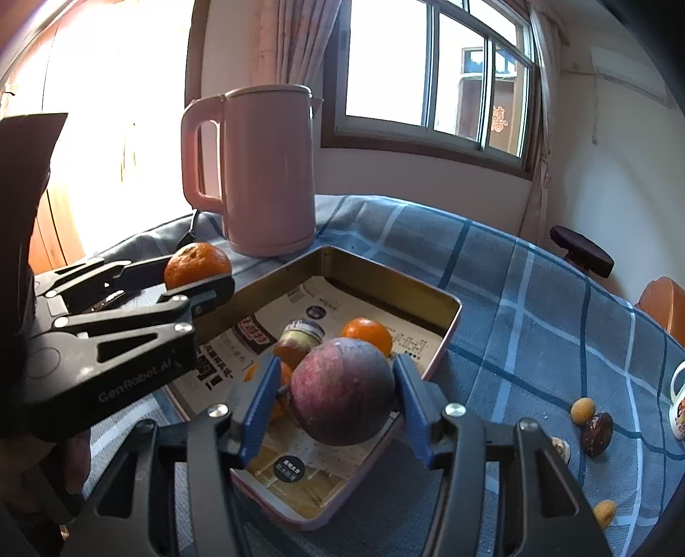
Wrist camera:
> Estimate how far from the lens the spot at (445, 410) is.
7.3 cm.
> What's the z-distance of the spot at (164, 187) from the camera?
96.0 cm.
> Is the separation between the spot at (537, 400) and the camera under 8 cm?
No.
